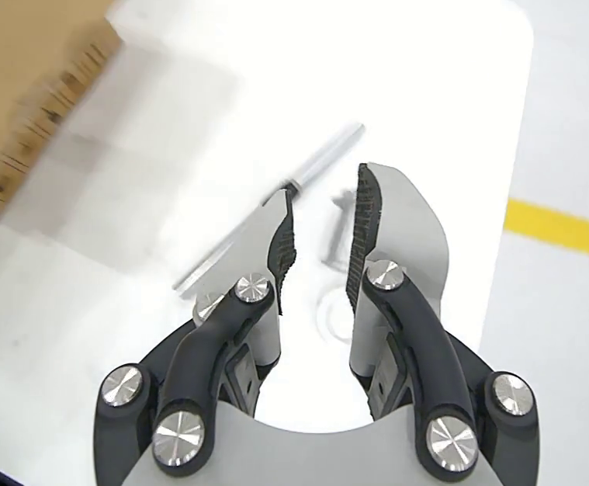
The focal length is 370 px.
[INFO] point <408, 138> camera depth: 36.3 centimetres
[INFO] depth to point <365, 71>: 38.0 centimetres
[INFO] point <571, 442> depth: 82.2 centimetres
[INFO] estimated depth of point <291, 127>: 37.7 centimetres
[INFO] point <331, 130> depth value: 37.2 centimetres
[INFO] point <296, 168> distance from lens: 36.9 centimetres
[INFO] point <344, 186> distance from lens: 36.6 centimetres
[INFO] distance from point <296, 168> to point <408, 138>: 11.8 centimetres
